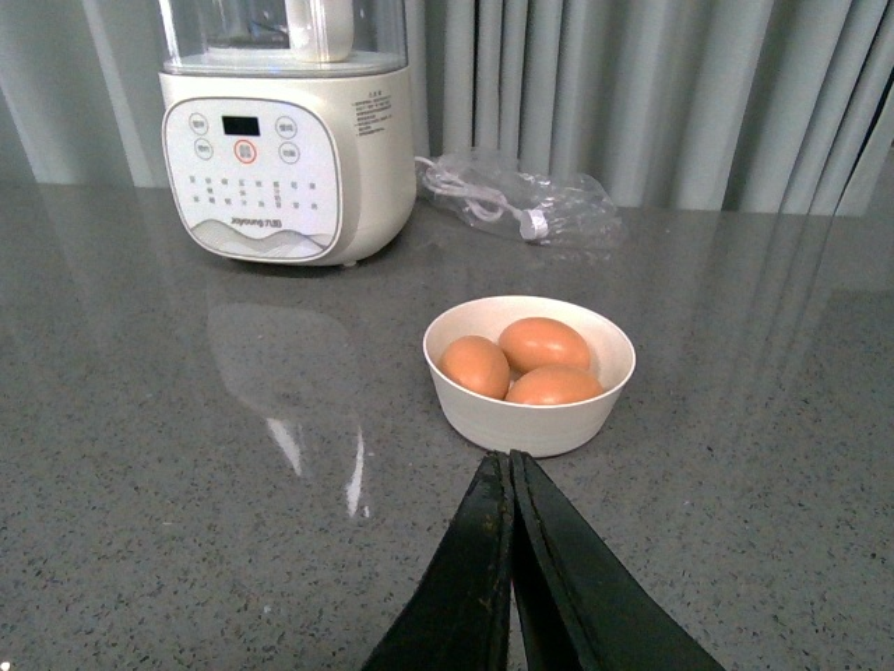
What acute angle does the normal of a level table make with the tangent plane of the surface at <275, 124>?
1 degree
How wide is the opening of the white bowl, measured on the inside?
4.4 inches
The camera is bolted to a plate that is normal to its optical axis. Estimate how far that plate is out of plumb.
30 degrees
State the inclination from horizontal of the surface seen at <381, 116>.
88 degrees
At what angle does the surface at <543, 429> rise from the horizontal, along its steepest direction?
74 degrees
